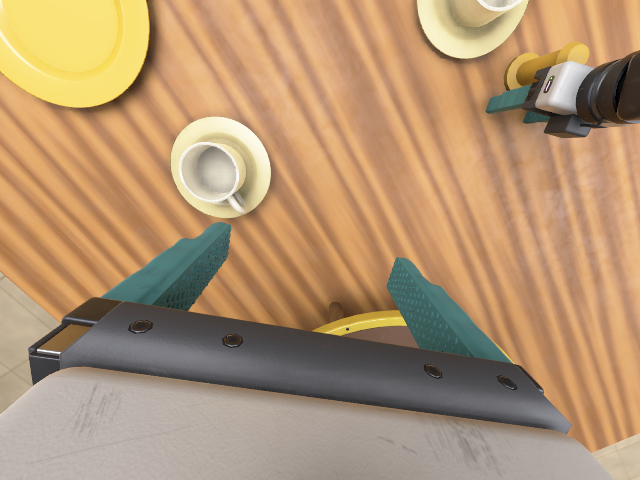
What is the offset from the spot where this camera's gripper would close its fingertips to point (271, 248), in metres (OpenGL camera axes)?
(-0.089, -0.005, -0.347)

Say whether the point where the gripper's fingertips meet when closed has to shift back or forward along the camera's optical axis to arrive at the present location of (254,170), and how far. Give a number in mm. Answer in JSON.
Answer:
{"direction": "forward", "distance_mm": 290}

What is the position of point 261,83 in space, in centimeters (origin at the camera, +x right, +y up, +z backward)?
(-9.4, 25.1, -43.9)

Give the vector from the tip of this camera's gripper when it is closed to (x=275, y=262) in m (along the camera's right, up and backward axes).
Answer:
(-0.083, -0.033, -0.357)

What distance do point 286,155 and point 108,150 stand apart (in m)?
0.300

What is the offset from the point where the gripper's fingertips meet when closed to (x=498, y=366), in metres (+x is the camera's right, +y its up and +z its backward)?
(0.055, -0.024, 0.108)

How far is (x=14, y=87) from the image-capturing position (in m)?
0.429

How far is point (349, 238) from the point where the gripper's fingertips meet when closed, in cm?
35.2

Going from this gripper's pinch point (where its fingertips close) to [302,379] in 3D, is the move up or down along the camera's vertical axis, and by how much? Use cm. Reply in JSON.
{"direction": "down", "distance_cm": 1.8}

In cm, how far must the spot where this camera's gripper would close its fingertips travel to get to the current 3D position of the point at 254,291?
40.9

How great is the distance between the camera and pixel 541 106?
1.098ft

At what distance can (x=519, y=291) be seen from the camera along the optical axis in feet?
1.915

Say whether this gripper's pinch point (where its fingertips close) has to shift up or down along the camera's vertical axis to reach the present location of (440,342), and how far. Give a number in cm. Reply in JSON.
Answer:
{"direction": "down", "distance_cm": 3.3}

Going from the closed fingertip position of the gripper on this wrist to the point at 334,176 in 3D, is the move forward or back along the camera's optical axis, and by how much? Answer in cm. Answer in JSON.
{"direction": "forward", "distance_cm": 30.6}

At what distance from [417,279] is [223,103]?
43.6 centimetres

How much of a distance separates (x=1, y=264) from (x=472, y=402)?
0.792 metres

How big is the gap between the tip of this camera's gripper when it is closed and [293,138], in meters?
0.340

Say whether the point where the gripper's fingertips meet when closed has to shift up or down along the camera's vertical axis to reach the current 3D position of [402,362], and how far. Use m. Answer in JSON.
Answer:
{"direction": "down", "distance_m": 0.020}

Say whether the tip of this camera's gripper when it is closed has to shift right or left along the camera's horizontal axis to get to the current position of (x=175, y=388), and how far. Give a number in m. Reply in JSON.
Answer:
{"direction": "left", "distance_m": 0.021}

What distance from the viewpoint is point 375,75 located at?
441 mm
